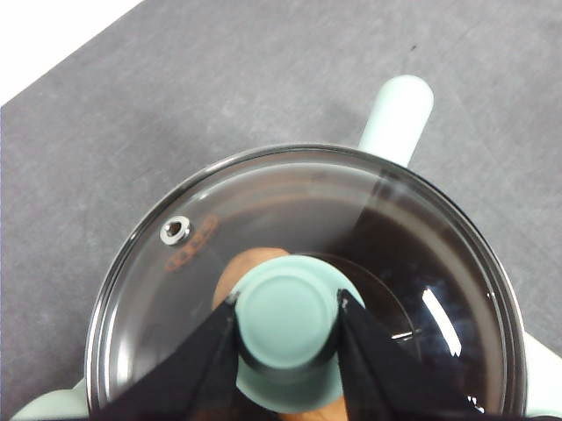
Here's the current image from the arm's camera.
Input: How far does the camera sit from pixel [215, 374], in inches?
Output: I'd estimate 3.7 in.
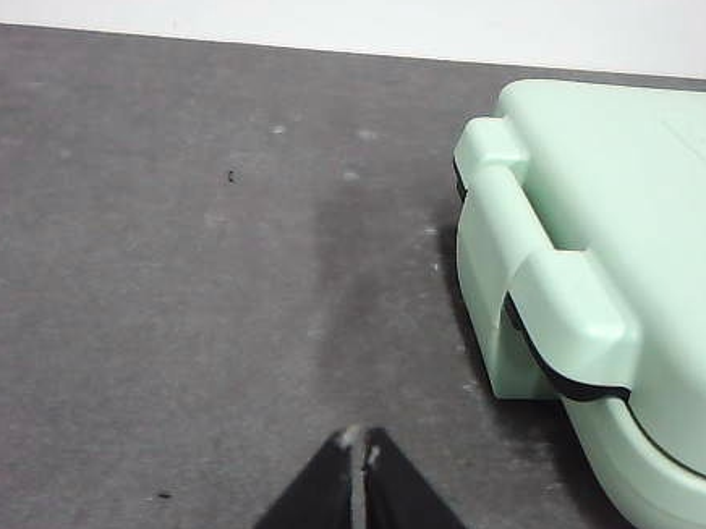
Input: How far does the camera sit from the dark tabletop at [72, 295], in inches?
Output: I'd estimate 13.3 in.
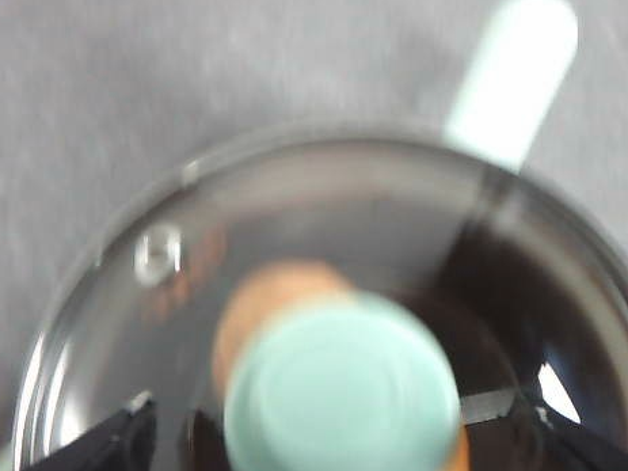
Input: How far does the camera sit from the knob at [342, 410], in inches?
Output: I'd estimate 4.3 in.
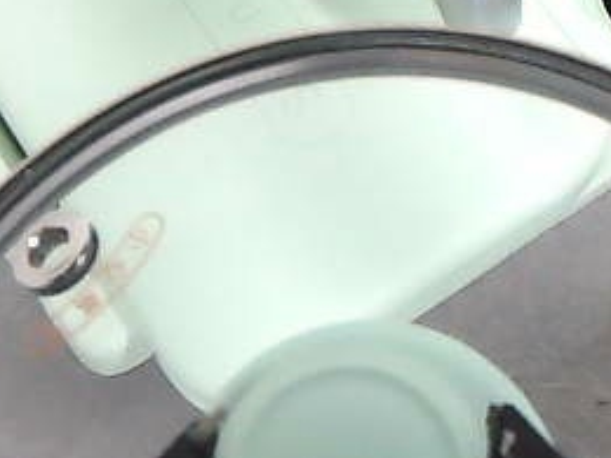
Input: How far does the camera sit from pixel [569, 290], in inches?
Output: I'd estimate 15.9 in.
